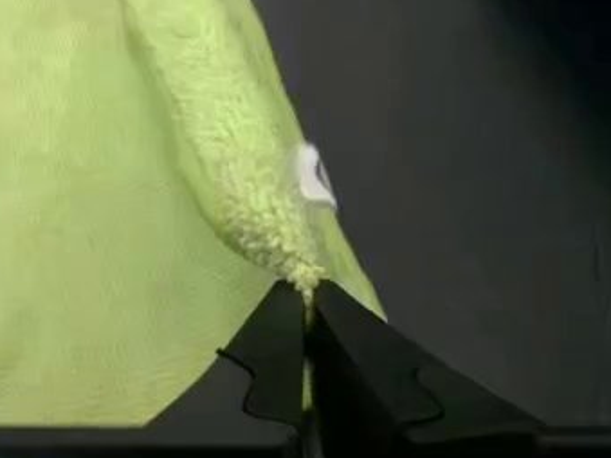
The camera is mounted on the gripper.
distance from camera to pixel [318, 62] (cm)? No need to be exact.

approximately 20 centimeters

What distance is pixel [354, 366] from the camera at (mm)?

approximately 75 millimeters

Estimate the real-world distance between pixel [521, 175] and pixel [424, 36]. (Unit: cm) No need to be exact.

approximately 6 centimeters

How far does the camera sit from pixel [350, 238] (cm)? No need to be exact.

approximately 17 centimeters

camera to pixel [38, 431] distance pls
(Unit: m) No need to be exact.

approximately 0.04 meters

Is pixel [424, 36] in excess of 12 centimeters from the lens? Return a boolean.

true

